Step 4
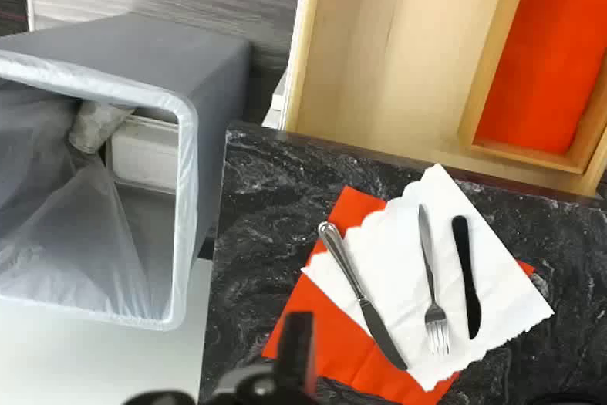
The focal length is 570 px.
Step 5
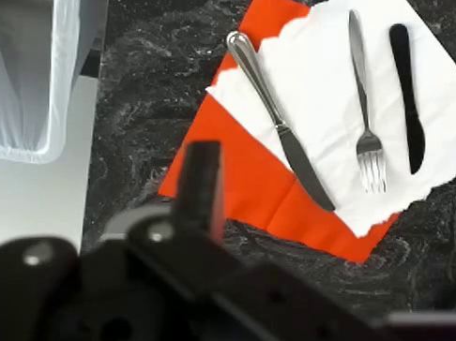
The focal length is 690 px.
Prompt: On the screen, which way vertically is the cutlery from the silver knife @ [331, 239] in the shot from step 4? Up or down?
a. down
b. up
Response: a. down

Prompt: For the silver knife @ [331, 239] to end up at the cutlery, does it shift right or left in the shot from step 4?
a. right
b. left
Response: a. right

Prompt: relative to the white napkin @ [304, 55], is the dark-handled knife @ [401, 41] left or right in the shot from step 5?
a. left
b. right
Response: b. right

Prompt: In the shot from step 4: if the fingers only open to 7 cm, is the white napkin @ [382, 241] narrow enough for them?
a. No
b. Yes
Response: a. No

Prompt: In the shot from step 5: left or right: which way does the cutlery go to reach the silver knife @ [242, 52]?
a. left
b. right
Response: a. left

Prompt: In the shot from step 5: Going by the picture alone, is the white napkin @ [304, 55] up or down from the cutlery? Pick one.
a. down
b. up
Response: b. up

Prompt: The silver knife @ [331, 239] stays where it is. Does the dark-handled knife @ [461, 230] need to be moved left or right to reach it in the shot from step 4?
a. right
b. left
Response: b. left

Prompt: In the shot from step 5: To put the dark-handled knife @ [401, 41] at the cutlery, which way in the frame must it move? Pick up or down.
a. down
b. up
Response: a. down

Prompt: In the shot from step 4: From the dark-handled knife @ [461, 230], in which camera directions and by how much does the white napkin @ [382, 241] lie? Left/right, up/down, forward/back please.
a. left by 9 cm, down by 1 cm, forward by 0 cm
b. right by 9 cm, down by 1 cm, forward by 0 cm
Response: a. left by 9 cm, down by 1 cm, forward by 0 cm

